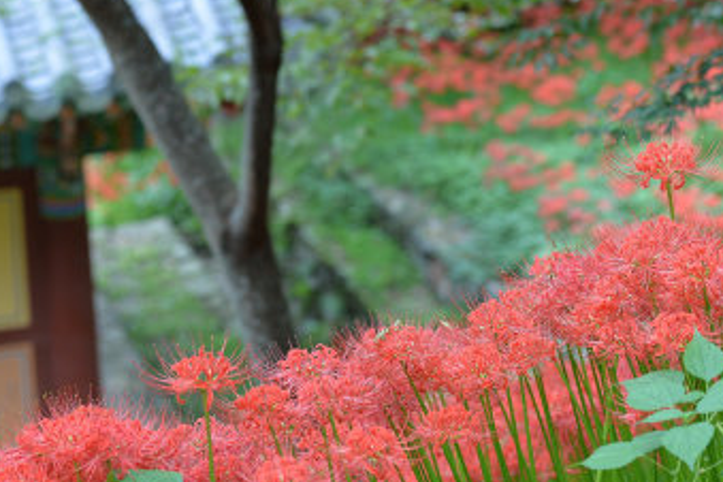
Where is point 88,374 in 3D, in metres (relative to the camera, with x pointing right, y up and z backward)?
(-1.67, -0.82, -7.33)

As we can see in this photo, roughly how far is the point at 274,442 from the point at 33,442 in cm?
45

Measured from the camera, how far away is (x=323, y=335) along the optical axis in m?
11.4

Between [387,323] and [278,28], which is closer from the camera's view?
[387,323]

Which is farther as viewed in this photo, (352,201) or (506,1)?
(352,201)

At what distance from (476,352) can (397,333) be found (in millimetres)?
173

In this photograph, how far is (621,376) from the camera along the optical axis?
270 centimetres

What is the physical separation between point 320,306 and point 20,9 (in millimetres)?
5256

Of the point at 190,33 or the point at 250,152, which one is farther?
the point at 190,33

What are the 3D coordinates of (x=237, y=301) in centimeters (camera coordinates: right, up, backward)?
(-59, -29, -570)

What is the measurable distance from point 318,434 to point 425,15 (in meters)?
4.72

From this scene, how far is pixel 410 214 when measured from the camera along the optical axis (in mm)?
12875

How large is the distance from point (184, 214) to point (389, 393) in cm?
1203

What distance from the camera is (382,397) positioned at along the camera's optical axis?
233 centimetres

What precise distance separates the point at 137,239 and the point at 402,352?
1185cm

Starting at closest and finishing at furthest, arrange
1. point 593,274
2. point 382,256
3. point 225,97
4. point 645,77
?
point 593,274 < point 225,97 < point 382,256 < point 645,77

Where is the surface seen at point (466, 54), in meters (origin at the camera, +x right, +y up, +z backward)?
(1.40, 2.50, -16.02)

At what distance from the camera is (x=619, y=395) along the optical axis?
2.46 m

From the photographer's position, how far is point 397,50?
6962mm

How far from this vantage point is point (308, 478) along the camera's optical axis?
84.1 inches

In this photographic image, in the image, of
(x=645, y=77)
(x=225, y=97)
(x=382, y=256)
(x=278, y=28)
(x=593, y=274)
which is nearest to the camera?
(x=593, y=274)

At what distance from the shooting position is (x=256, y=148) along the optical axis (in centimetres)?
527

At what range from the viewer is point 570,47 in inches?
186
